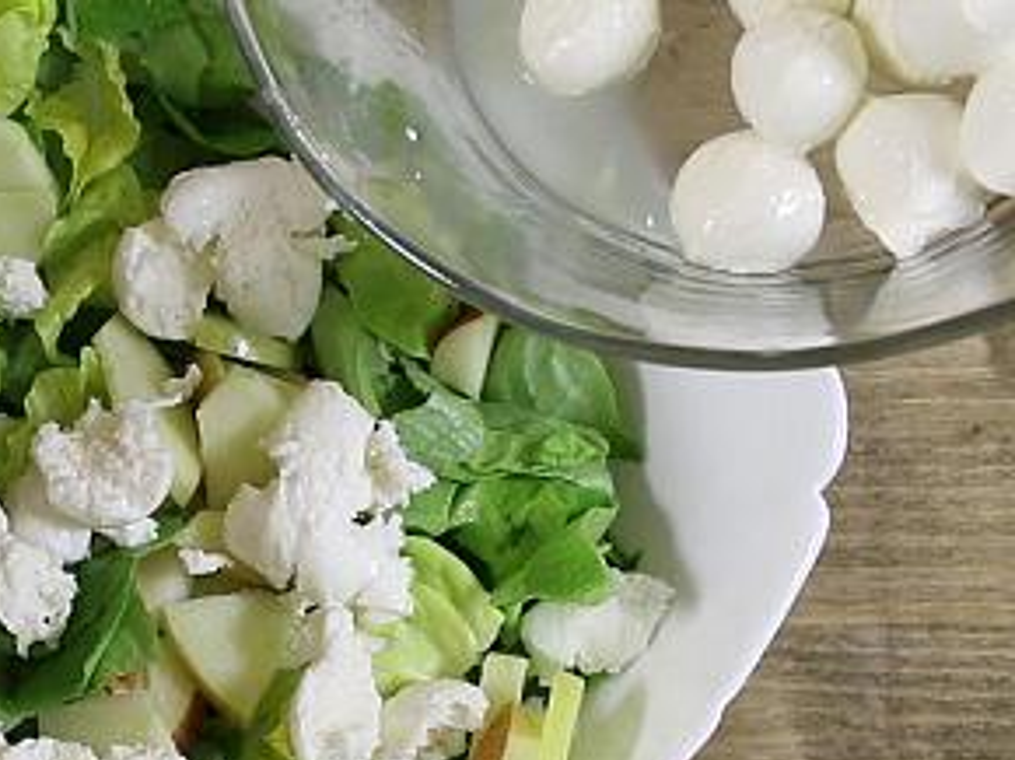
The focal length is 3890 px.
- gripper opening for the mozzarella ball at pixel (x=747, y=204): 24 mm
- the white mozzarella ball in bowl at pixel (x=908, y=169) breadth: 24 mm
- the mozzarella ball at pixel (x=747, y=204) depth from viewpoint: 613 mm
